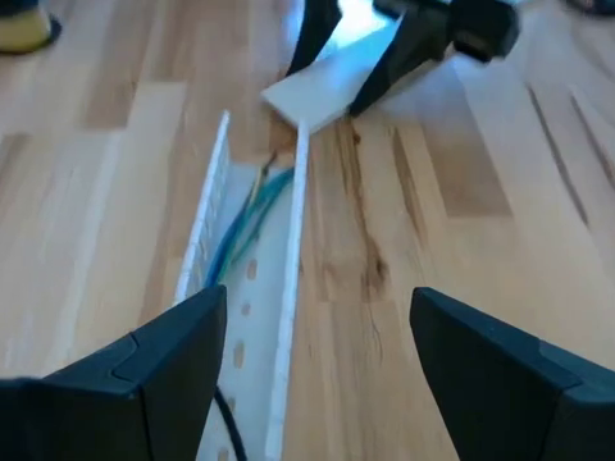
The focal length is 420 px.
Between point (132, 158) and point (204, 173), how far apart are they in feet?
0.175

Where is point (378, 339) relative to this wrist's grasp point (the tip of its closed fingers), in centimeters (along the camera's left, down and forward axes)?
(-3.4, 3.9, 11.4)

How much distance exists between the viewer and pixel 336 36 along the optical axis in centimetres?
36.6

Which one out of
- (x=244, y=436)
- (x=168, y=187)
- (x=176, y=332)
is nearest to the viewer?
(x=176, y=332)

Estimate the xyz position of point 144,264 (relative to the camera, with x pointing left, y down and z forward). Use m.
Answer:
(0.096, 0.020, 0.239)

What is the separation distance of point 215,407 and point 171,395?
147 millimetres

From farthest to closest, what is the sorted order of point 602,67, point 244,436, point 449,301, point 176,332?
point 602,67 > point 244,436 > point 449,301 > point 176,332

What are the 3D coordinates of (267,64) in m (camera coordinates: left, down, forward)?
(0.035, -0.140, 0.349)

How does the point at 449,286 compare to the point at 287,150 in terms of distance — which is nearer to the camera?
the point at 449,286

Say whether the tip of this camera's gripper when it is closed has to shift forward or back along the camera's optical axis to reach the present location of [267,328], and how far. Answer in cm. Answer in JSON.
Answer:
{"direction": "forward", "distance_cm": 11.3}

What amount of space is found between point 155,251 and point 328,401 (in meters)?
0.131

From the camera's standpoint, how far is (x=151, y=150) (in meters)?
0.289

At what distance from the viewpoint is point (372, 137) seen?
0.308 m

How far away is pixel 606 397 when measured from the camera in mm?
57

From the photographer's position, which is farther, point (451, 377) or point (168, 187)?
point (168, 187)

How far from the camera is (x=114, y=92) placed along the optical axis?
32.0 centimetres

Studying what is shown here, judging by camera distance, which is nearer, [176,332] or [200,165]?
[176,332]

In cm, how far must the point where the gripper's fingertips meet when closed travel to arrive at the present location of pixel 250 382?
11.6

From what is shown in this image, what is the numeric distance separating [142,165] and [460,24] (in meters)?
0.231

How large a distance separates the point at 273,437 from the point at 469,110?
10.83 inches

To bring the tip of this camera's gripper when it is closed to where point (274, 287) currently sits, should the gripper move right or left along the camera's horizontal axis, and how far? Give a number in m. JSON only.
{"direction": "left", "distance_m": 0.022}

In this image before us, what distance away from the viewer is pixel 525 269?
25.4 centimetres

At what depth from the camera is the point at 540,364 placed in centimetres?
6.7

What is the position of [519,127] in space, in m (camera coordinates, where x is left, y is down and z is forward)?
(-0.160, -0.078, 0.323)

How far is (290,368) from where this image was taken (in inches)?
8.35

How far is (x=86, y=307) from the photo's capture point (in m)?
0.221

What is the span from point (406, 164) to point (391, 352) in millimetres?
136
